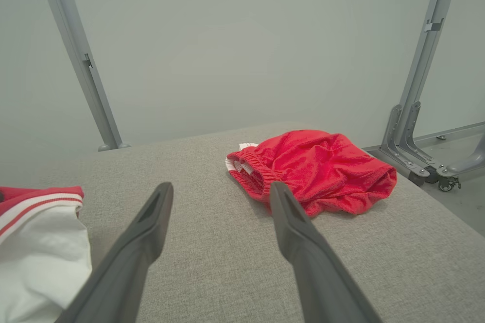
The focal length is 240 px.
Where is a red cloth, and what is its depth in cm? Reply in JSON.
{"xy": [337, 178], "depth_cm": 25.2}
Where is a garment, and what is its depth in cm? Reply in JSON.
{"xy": [2, 272], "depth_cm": 17.2}
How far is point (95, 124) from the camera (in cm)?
72.3
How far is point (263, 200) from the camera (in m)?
0.241
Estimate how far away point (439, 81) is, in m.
0.803
